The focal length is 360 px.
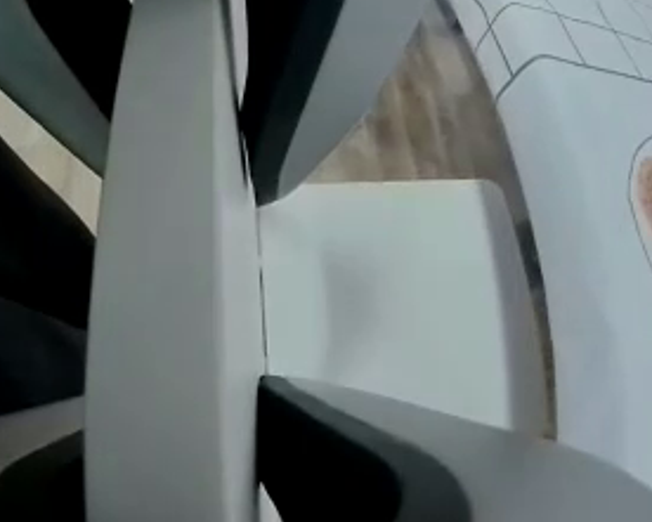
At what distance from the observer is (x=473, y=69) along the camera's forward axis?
118.9 cm

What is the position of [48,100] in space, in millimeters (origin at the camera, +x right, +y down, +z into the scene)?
(-56, -32, 53)

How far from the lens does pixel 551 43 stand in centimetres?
20.6

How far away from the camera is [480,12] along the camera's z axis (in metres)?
0.236

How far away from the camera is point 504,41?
0.220 m

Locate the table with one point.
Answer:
[631, 81]

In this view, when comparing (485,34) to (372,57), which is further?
(485,34)

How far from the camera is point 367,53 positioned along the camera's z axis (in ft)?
0.213

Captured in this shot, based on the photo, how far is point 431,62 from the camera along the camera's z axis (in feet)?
3.788

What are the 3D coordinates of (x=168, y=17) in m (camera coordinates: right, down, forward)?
(-0.034, -0.056, 0.064)

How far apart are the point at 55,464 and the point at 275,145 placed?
8.0 cm

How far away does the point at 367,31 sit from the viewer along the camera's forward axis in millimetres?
61

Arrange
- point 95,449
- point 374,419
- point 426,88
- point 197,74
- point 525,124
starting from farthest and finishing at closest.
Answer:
point 426,88 → point 525,124 → point 374,419 → point 197,74 → point 95,449

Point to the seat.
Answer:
(402,268)

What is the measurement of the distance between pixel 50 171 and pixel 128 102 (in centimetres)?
110.9

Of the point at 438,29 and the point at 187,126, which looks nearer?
the point at 187,126

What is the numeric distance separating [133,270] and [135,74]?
43mm

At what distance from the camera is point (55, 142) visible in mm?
847
